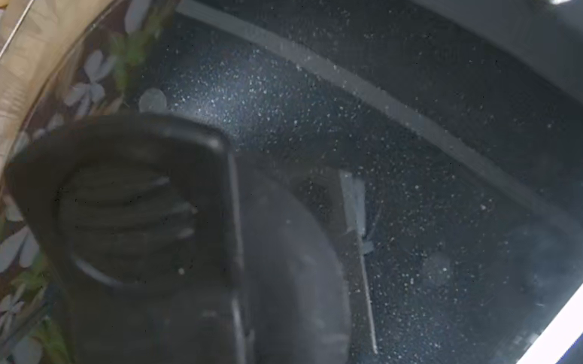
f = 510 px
Q1. What distance is the spot at (163, 350) from the camera at?
A1. The scene depth at the spot at (163, 350) is 76 millimeters.

Q2. How far is the spot at (166, 141) from where the picture was taken?
A2. In this image, the depth of the spot at (166, 141) is roughly 67 millimeters.

Q3. Depth estimate for the spot at (109, 293), please.
A3. The spot at (109, 293) is at a depth of 76 millimeters.

Q4. For the log: distance between the spot at (109, 293) and the spot at (180, 171)?
A4. The distance from the spot at (109, 293) to the spot at (180, 171) is 24 millimeters.

Q5. What's the camera depth reading for the spot at (107, 301)?
A5. Seen from the camera, the spot at (107, 301) lies at a depth of 76 millimeters.

Q6. Range to the spot at (180, 171)?
A6. Along the camera's viewing axis, the spot at (180, 171) is 69 millimeters out.

Q7. Compute the norm of the vector from the spot at (97, 167) to the spot at (166, 141).
A7. Going straight from the spot at (97, 167) to the spot at (166, 141) covers 11 millimeters.

